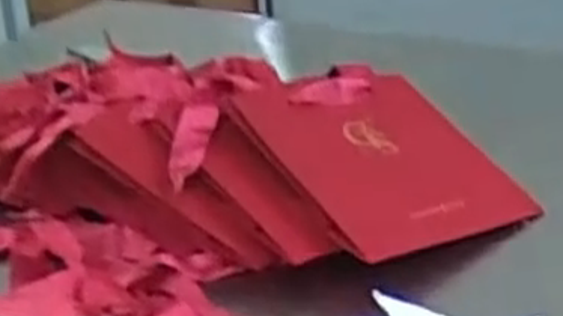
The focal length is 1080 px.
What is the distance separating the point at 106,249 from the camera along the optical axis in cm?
61.4

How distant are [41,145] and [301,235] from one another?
18.1 cm

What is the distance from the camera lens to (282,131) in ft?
2.05

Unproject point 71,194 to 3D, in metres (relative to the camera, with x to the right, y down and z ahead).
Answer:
(-0.126, 0.022, 0.644)

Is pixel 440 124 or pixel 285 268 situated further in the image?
pixel 440 124

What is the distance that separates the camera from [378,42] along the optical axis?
37.72 inches

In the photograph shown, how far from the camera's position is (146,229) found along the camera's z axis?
61.5 centimetres

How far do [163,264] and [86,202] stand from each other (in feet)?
0.28

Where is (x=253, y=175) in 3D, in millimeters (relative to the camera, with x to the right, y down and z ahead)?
(-16, 10, 604)

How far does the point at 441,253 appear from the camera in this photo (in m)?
0.59

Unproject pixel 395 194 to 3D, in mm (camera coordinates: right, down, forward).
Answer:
(64, 21, 611)

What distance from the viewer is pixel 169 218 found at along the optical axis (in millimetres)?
603

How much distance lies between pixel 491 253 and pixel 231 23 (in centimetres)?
49.1

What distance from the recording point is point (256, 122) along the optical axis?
628 mm

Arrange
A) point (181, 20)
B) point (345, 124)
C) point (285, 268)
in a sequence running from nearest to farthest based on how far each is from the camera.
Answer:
point (285, 268)
point (345, 124)
point (181, 20)

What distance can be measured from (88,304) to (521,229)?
0.25 meters

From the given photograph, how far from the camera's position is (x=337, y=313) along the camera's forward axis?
56.7 centimetres

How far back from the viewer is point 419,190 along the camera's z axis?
616 mm

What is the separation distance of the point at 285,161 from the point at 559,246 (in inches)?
6.33

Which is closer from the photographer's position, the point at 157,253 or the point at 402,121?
the point at 157,253

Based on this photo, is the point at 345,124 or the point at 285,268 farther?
the point at 345,124

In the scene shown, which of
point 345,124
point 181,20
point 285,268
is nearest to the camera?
point 285,268

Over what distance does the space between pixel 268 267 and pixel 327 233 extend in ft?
0.12
